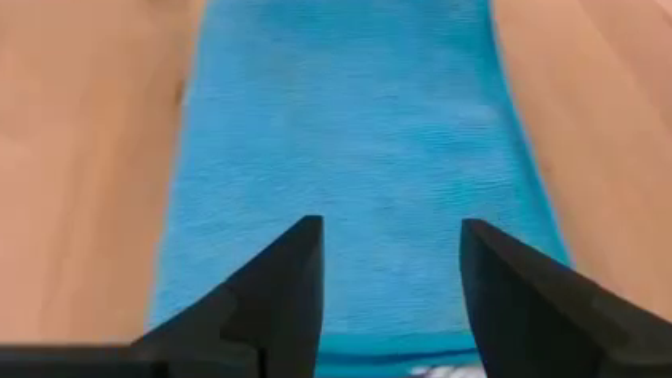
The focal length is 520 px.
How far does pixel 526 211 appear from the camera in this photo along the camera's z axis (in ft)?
0.654

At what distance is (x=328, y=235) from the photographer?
0.193 meters

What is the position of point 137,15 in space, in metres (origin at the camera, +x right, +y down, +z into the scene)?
(-0.110, -0.097, 0.285)

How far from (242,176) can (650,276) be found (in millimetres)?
167

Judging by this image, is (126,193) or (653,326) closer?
(653,326)

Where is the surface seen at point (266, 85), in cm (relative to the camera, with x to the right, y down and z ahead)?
(-3.2, -4.7, 23.5)

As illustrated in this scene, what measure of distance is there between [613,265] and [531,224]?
0.137 ft

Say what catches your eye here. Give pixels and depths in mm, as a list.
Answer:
- towel [347, 149]: 216 mm

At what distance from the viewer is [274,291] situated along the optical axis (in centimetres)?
7.3

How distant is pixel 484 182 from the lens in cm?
20.7

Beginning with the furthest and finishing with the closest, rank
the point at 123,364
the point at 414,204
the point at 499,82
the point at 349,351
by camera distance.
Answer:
1. the point at 499,82
2. the point at 414,204
3. the point at 349,351
4. the point at 123,364

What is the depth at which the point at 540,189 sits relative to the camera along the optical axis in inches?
8.08

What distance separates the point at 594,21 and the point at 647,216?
0.136m

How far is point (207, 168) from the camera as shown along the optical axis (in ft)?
0.681

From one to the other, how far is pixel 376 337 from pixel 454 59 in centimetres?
14.0

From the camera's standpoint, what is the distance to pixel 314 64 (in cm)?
24.3

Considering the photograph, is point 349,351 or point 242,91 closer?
point 349,351

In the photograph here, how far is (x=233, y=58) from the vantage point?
0.792 ft
